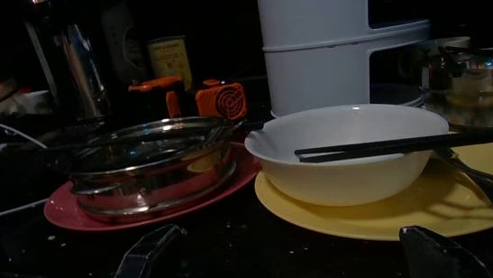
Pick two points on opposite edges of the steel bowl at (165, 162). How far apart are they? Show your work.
Actual size ≈ 13.7 cm
Edge pixels: (74, 194), (229, 140)
Size in the image = √((229 − 74)² + (194 − 140)²) = 164 px
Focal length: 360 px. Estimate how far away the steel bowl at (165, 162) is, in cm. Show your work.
Distance = focal length × actual size ÷ size in the image = 360 × 13.7 ÷ 164 = 30.1 cm
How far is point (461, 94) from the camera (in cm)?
36.9
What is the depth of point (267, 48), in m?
0.52
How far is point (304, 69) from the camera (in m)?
0.48
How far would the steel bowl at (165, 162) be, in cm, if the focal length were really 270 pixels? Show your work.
Distance = focal length × actual size ÷ size in the image = 270 × 13.7 ÷ 164 = 22.6 cm
